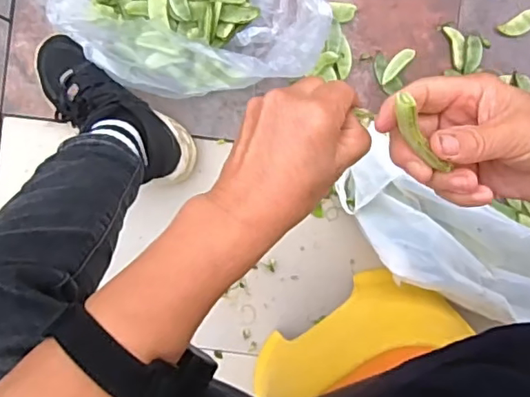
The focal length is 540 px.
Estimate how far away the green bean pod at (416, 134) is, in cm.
30.8
